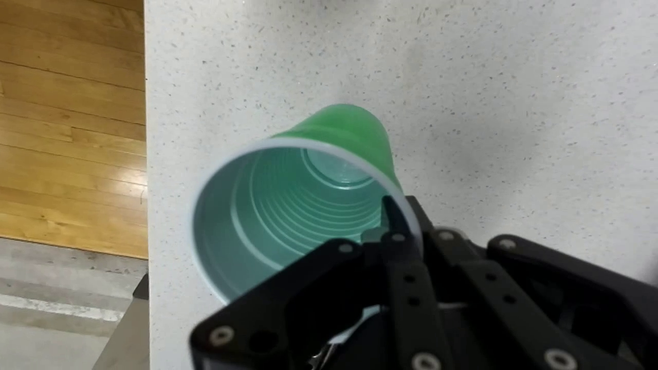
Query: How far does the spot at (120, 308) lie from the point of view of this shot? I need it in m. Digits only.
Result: 1.529
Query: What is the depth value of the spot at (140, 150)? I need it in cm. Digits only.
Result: 121.3
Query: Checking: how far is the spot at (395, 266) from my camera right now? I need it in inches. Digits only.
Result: 4.1
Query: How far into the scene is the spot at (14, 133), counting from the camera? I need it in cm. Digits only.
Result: 117.8
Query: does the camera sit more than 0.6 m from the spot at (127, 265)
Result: Yes
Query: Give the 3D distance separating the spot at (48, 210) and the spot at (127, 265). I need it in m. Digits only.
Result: 0.325
